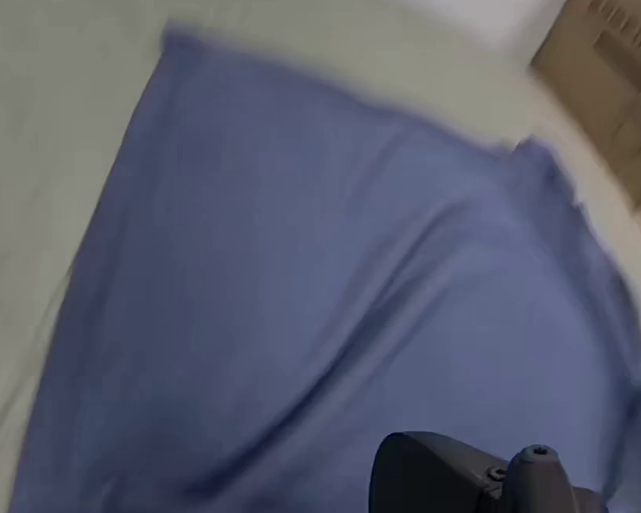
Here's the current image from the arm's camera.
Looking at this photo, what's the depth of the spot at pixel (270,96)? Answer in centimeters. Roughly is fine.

38 cm, roughly.

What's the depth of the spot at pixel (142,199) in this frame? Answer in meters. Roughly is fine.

I'd say 0.25 m.

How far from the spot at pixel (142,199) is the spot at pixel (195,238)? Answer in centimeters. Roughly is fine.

roughly 4 cm

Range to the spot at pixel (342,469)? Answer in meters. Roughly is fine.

The depth is 0.22 m.

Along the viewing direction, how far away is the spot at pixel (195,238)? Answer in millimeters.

The depth is 252 mm.

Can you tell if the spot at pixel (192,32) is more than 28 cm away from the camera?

yes

